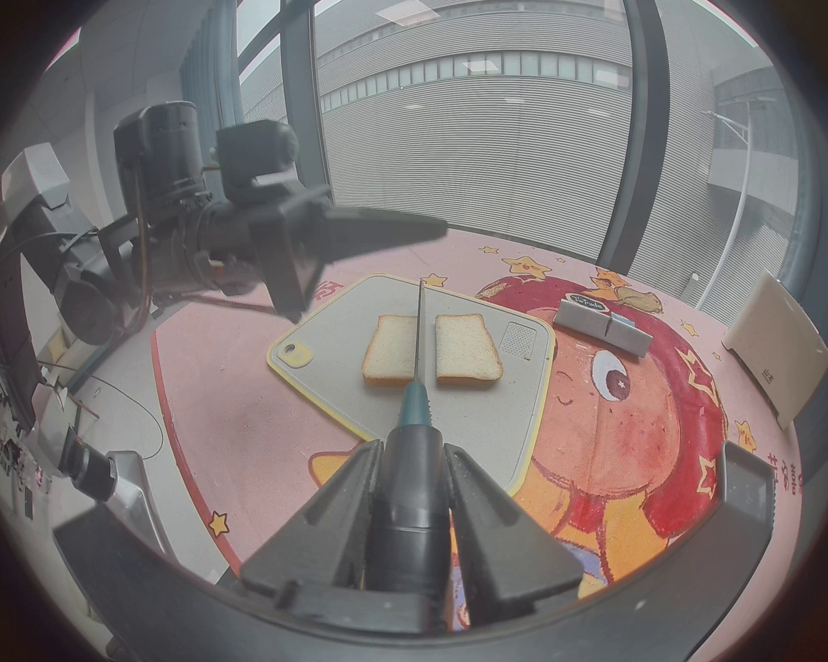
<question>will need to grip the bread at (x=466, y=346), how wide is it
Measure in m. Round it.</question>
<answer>0.06 meters</answer>
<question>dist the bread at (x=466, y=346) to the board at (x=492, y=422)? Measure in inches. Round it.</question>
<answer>3 inches</answer>
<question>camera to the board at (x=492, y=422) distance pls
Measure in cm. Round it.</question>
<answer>16 centimeters</answer>
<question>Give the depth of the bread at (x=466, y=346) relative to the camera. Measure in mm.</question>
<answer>200 millimeters</answer>
